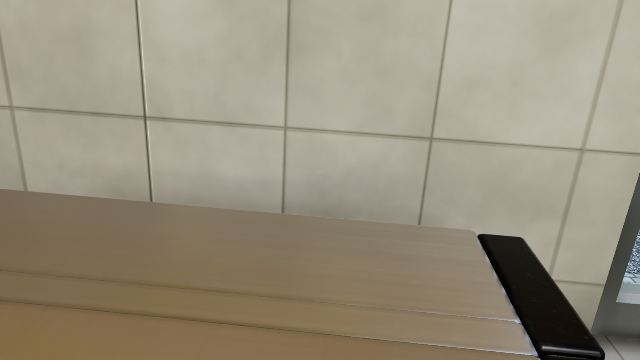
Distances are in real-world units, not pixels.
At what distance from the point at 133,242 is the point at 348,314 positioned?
0.130 meters

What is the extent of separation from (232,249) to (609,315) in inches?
21.16

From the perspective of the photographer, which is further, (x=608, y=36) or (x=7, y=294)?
(x=608, y=36)

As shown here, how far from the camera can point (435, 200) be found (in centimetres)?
49.2

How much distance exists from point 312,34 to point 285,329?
0.324 meters

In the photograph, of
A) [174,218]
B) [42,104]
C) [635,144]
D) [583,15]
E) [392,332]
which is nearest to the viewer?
[392,332]

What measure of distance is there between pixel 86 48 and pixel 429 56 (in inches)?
13.58

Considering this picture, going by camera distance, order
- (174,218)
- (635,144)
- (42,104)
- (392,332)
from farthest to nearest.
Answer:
(42,104) > (635,144) > (174,218) > (392,332)

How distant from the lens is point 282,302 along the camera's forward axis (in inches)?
8.33

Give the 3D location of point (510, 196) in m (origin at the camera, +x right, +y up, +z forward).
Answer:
(0.200, -0.017, 0.484)

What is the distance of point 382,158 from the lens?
482 mm

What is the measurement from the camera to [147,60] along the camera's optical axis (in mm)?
469

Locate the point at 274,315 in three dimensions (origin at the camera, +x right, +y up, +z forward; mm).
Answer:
(-20, -60, 202)

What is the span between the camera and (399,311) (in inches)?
8.27

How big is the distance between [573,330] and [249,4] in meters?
0.379

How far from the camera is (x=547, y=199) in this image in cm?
48.1

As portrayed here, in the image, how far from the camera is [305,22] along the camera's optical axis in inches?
17.44

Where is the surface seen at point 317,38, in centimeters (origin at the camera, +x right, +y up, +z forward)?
(-0.2, 13.7, 44.7)

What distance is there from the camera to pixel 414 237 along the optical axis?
28.2 centimetres

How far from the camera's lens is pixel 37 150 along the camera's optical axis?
0.514m

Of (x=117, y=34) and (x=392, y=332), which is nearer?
(x=392, y=332)

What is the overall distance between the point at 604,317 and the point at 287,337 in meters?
0.547

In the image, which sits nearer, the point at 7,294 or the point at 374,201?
the point at 7,294
